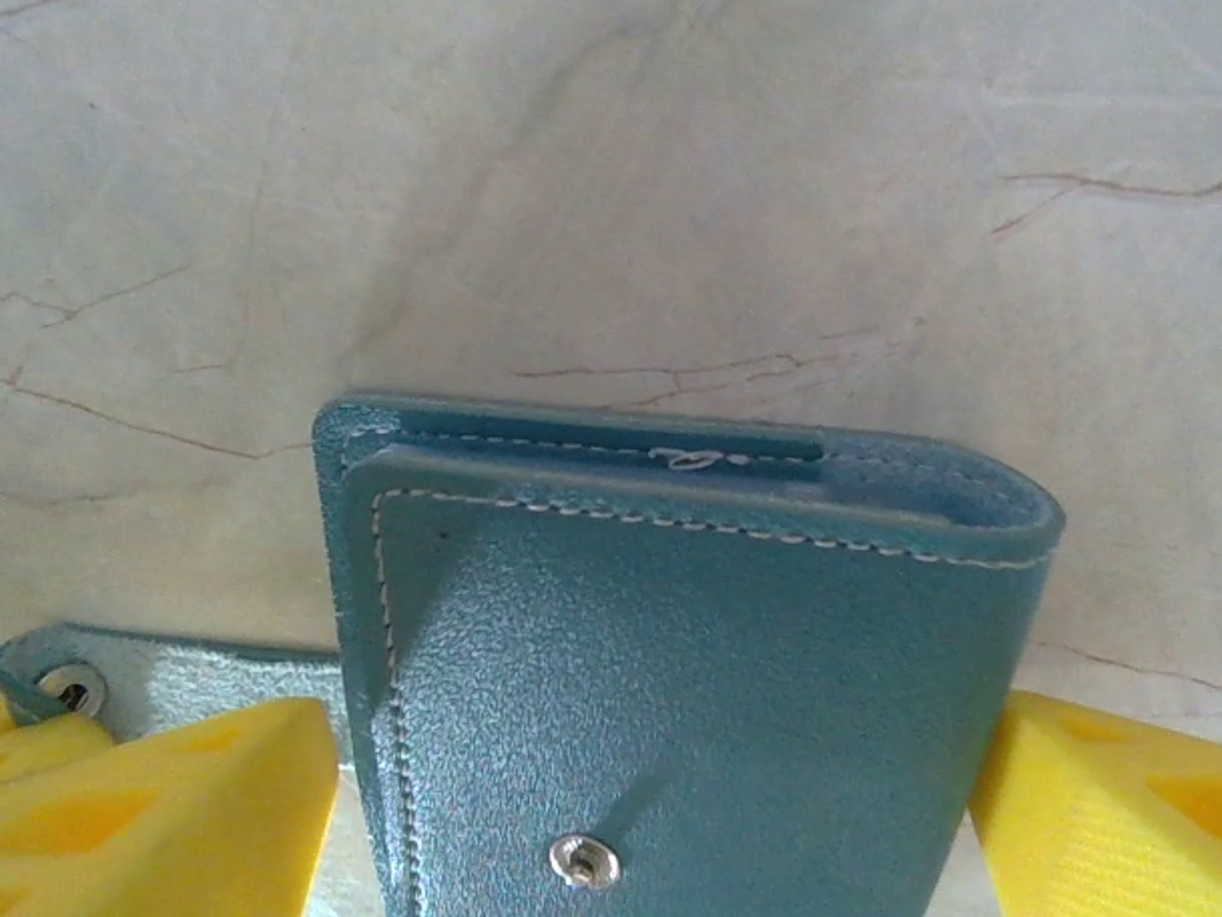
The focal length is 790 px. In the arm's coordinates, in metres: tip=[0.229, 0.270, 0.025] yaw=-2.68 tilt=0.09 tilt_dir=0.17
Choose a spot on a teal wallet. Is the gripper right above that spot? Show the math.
Teal wallet: pixel (679, 667)
Spot straight below the gripper: (645, 735)
Offset right in the image: about 0.004 m
Offset up in the image: about 0.016 m
Image right, in the arm's axes = (cos(yaw), sin(yaw)) = (cos(-2.68), sin(-2.68)) = (-0.895, -0.445)
Image up, in the arm's axes = (-sin(yaw), cos(yaw)) = (0.445, -0.895)
Move = offset right * image right + offset up * image up = 0.004 * (-0.895, -0.445) + 0.016 * (0.445, -0.895) = (0.004, -0.016) m
Target = tip + move = (0.229, 0.270) + (0.004, -0.016) = (0.233, 0.254) m
Length of the move = sqrt(0.004^2 + (-0.016)^2) = 0.016 m
Lined up (within 0.02 m)? 0.016 < 0.02, so yes
